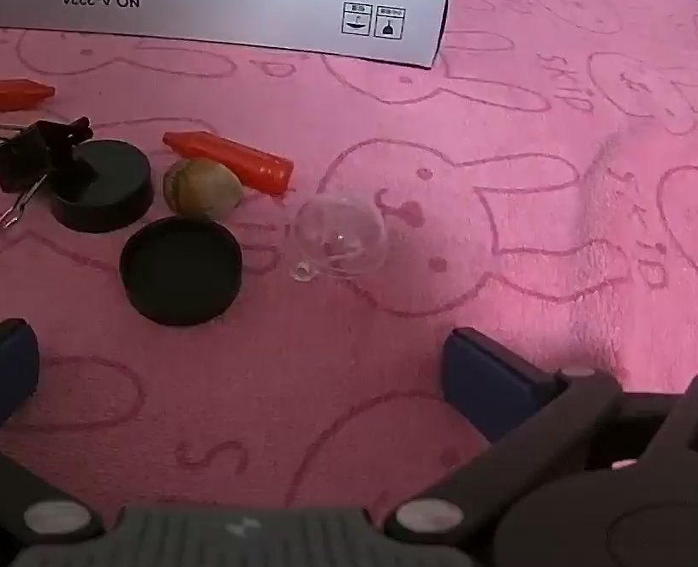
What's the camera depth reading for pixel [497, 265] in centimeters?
Roughly 19.7 cm.
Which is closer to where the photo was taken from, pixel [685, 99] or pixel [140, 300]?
Pixel [140, 300], by the look of it.
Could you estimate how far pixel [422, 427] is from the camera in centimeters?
I'd say 15.6 cm.
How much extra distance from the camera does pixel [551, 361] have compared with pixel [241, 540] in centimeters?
I'd say 11.6 cm.
